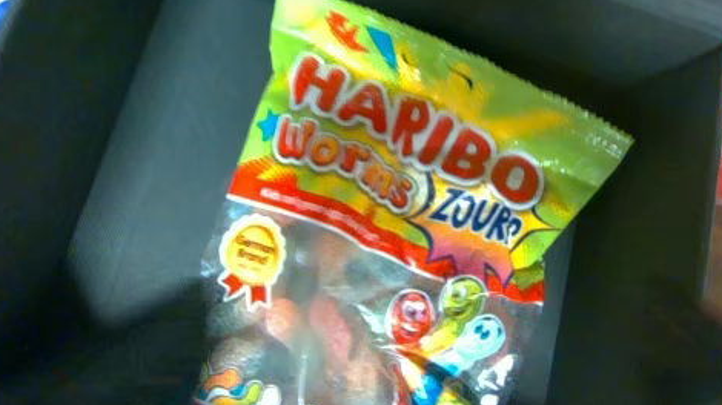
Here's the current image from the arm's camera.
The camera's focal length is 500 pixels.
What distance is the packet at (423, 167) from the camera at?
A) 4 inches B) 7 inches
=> B
